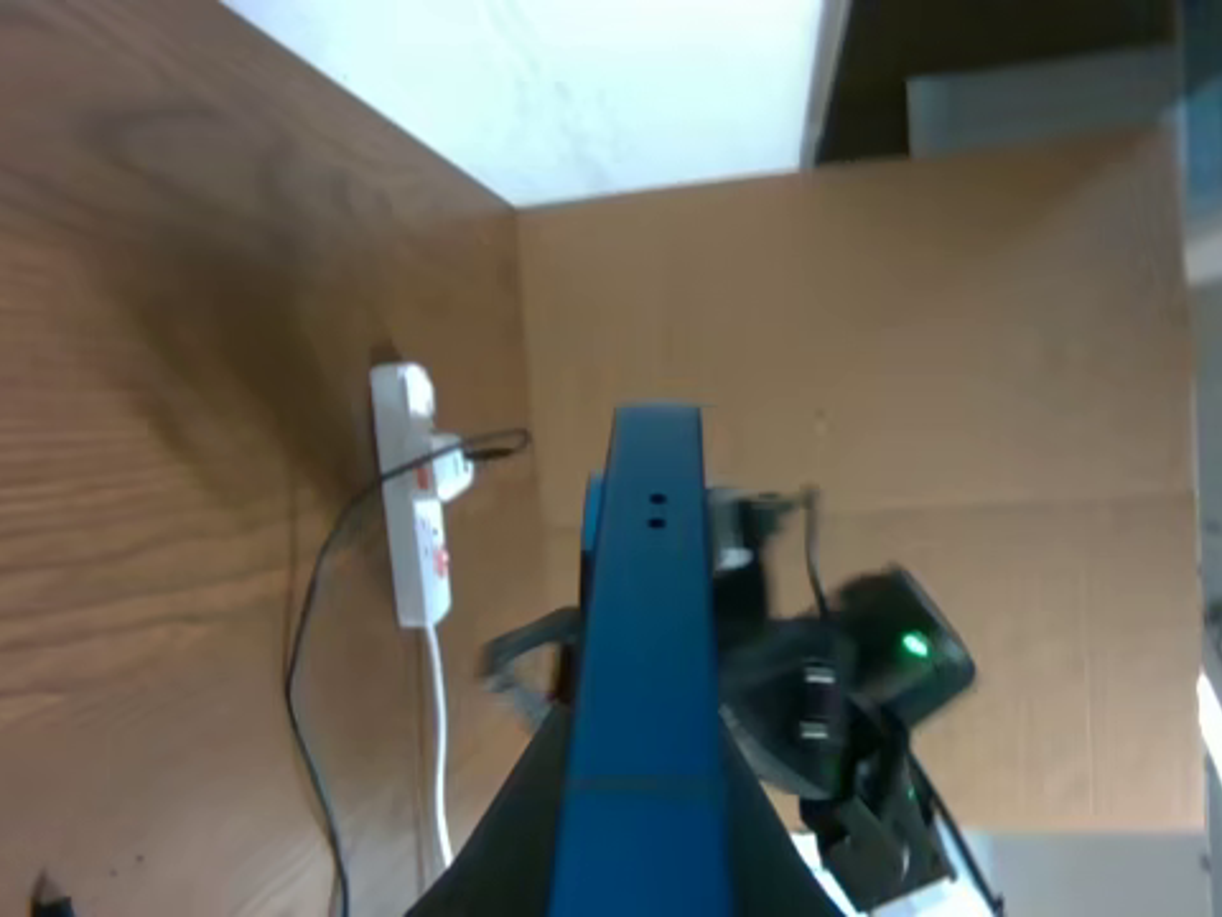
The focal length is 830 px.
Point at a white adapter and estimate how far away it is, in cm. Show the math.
Location: (428, 485)
Edges: (413, 366), (442, 617)
Span in the image = √((442 − 413)² + (617 − 366)²) = 253 px
Real span ≈ 20.4 cm
Distance = focal length × real span / span in the image = 830 × 20.4 / 253 = 66.9 cm
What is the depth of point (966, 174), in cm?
93.2
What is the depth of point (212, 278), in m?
0.460
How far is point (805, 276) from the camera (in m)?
0.977
